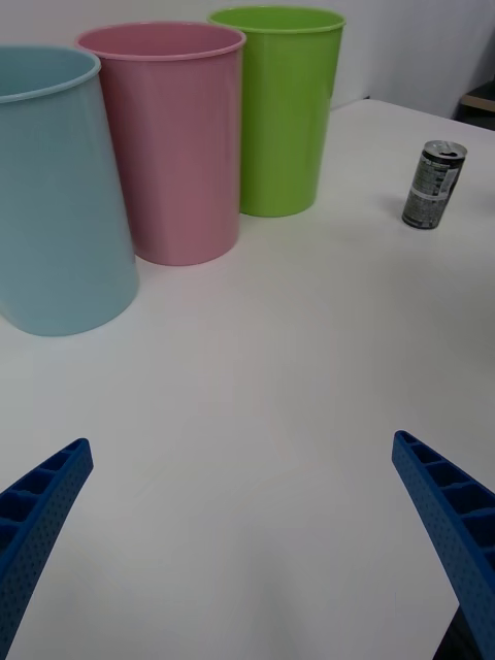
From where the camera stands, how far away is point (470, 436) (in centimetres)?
34.3

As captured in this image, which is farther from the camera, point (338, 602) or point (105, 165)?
point (105, 165)

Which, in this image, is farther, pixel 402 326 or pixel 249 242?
pixel 249 242

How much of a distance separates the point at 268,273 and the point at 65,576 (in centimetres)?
34.1

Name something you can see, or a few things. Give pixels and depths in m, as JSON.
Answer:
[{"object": "can", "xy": [433, 183], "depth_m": 0.501}]

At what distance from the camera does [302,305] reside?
438 mm

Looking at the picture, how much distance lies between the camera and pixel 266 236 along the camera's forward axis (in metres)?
0.53

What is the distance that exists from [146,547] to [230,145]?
0.36m

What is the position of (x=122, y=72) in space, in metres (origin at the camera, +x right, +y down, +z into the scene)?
(-0.098, -0.205, 0.317)

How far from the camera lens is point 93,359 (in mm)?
369

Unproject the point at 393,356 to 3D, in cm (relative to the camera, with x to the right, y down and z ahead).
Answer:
(14.4, 2.4, 39.6)

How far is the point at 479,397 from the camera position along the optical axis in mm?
369

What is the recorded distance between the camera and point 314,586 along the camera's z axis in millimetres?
266

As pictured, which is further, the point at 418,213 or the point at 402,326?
the point at 418,213

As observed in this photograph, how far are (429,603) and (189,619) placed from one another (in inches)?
6.21

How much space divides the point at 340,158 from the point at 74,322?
540mm

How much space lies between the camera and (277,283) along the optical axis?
1.509ft

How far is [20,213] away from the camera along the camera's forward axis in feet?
0.94
